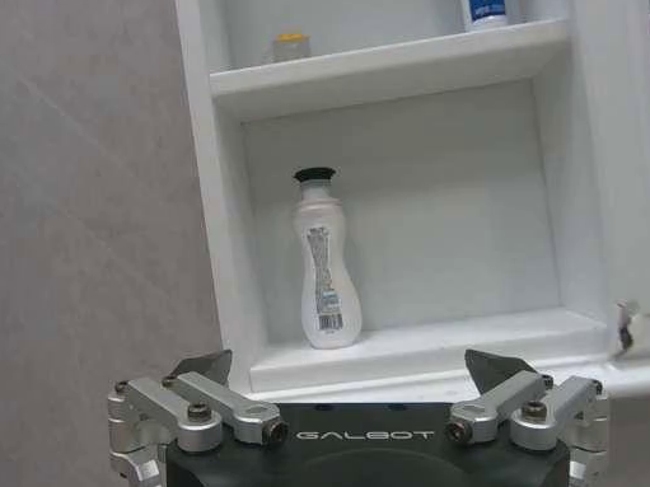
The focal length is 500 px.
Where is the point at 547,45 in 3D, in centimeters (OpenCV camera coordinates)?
(15.9, -14.2, 35.6)

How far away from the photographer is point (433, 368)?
36.2cm

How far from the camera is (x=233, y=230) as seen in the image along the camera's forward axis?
38.6 centimetres

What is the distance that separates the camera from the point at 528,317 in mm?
425

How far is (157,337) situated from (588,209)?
0.40m

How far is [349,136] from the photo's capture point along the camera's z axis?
460mm

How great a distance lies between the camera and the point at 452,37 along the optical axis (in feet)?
1.18

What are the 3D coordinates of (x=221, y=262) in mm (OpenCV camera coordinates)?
(-77, 14, 375)

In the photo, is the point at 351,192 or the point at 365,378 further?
the point at 351,192

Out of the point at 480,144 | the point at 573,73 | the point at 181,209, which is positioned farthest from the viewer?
the point at 181,209

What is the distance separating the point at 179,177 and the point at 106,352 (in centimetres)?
18.9

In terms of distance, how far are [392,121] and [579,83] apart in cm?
16.0

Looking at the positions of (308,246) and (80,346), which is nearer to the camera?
(308,246)

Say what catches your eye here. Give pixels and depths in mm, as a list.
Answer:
- black cap [314, 173]: 414 mm

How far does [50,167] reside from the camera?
49.4 centimetres

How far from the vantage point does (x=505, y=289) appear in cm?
45.3

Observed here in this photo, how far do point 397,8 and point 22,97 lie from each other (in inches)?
14.80

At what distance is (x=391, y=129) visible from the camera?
17.98 inches
